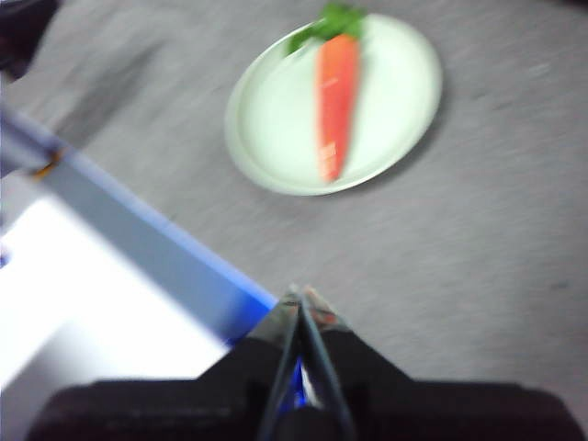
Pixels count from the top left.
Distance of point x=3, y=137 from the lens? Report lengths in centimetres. 47.4 cm from the camera.
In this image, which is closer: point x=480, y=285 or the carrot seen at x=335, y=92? Looks like point x=480, y=285.
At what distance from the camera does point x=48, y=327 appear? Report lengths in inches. Approximately 16.2 in.
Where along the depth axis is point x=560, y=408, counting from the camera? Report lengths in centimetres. Around 5.5 cm.
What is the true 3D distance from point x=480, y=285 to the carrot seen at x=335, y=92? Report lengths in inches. Roughly 8.3 in.
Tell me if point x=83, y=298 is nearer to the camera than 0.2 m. No.
